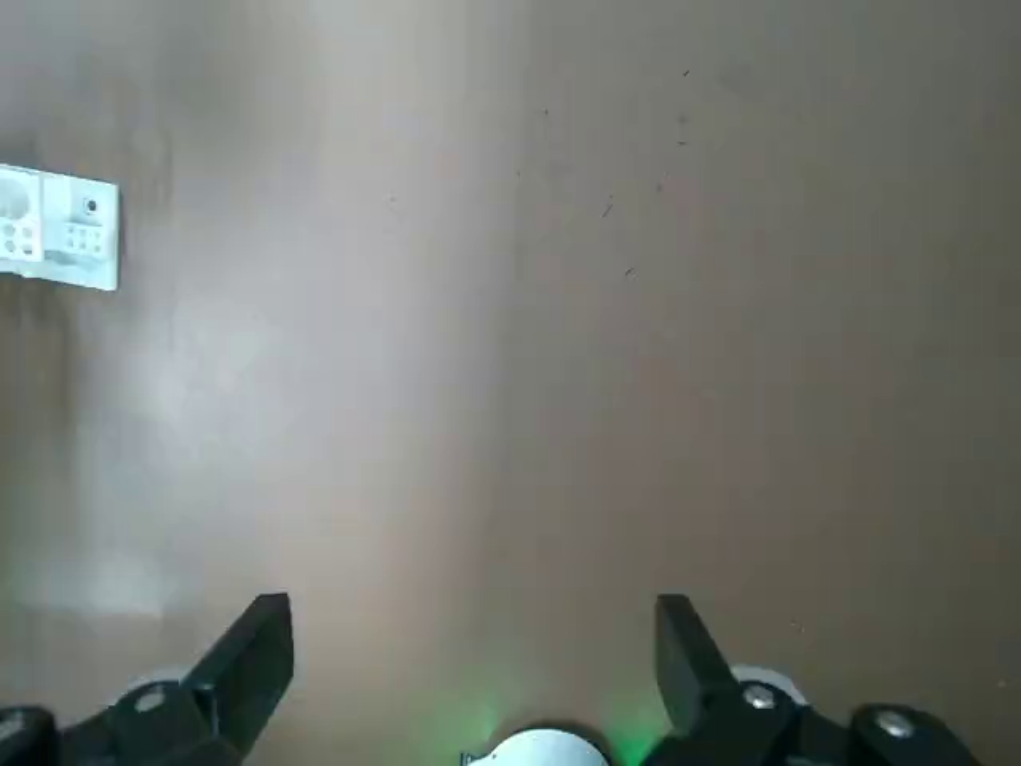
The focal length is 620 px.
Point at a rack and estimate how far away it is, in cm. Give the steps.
Position in the image: (59, 229)
Opposite edges: (50, 280), (68, 174)
Size in the image = √((68 - 50)² + (280 - 174)²) = 108 px
True size ≈ 10.1 cm
Depth = focal length · true size / size in the image = 620 · 10.1 / 108 = 58.0 cm
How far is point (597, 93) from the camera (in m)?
0.525
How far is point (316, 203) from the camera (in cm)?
55.9
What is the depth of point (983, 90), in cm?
50.7
